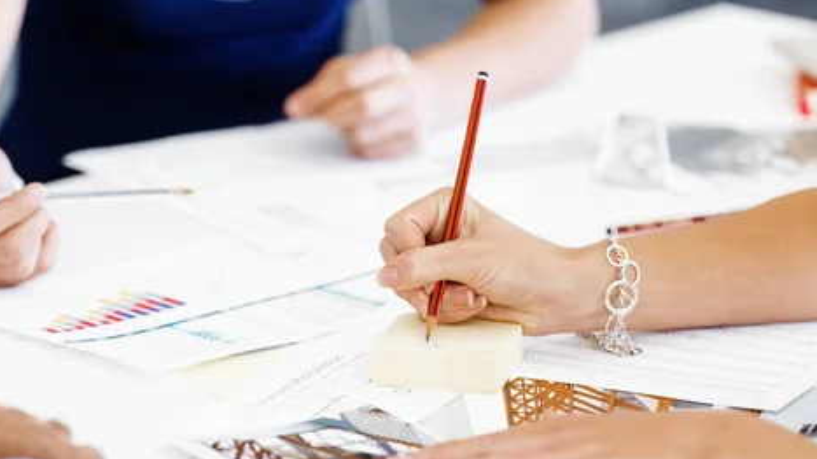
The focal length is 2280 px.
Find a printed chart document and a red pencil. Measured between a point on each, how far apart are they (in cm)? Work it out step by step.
Printed chart document: pixel (188, 307), depth ≈ 142.3 cm
Red pencil: pixel (459, 193), depth ≈ 134.3 cm
Offset across the image ≈ 17.7 cm
Depth offset = 142.3 - 134.3 = 8.0 cm
Total distance = sqrt(offset across the image^2 + depth offset^2) = sqrt(17.7^2 + 8.0^2) = 19.4 cm
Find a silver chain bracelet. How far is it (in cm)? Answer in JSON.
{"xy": [618, 302], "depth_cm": 137.8}
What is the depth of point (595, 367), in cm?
133.4
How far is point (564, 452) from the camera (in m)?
1.206
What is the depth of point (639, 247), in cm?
141.6
